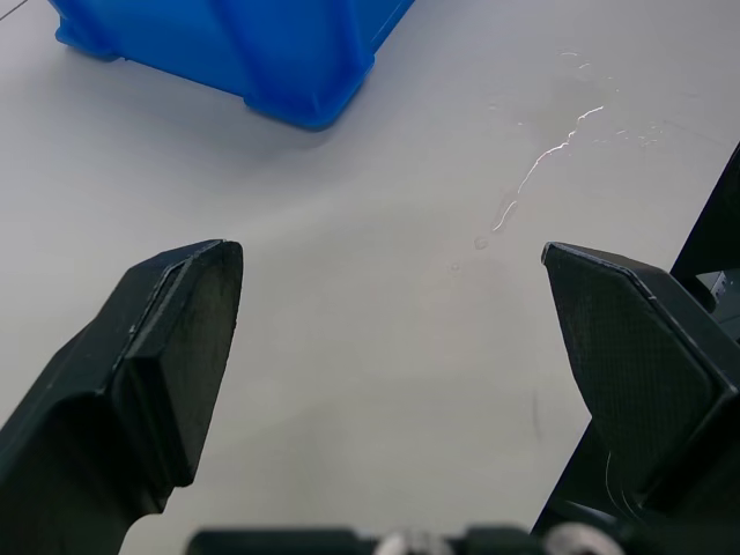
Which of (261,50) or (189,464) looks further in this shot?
(261,50)

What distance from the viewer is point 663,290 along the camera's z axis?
0.219ft

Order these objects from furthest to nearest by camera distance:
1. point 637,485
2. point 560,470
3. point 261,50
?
point 261,50 > point 560,470 > point 637,485

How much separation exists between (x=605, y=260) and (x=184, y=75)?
0.664ft

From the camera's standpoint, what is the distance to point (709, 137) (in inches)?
6.37

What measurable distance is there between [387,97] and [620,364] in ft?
0.52

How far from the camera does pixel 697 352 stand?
0.06 m

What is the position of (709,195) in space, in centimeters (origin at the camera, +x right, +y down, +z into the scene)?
(11.5, -2.8, 15.1)

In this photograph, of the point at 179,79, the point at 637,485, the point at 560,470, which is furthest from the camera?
the point at 179,79

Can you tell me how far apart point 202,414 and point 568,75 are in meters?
0.20

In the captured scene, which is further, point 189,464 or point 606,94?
point 606,94

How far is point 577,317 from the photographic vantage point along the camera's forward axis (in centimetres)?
8.5

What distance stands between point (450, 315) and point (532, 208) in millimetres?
51

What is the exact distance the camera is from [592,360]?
79mm

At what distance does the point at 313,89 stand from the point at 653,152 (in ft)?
0.42

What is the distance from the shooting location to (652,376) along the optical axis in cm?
6.4

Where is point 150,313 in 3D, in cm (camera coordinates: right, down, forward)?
(-3.0, 0.5, 6.2)

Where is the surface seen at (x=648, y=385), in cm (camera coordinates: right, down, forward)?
(4.0, 1.5, 6.5)

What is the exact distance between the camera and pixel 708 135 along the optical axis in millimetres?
162

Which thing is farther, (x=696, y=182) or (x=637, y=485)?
(x=696, y=182)

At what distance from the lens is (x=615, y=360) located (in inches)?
2.84

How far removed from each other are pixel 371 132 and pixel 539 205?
0.239 feet

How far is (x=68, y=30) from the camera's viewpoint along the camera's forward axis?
222mm
